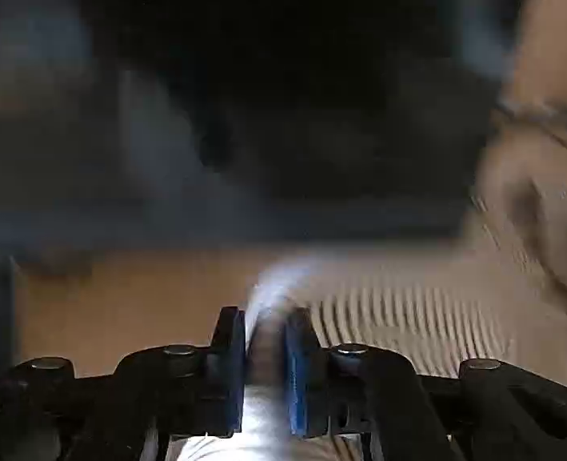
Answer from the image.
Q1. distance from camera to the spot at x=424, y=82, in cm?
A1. 16.8cm

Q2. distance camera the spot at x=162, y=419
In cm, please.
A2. 8.4cm

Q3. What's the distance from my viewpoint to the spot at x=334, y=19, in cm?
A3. 15.1cm

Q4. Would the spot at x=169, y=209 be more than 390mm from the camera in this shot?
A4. No

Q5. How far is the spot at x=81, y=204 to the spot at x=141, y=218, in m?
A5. 0.019m

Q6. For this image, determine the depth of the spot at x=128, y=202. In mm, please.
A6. 174mm

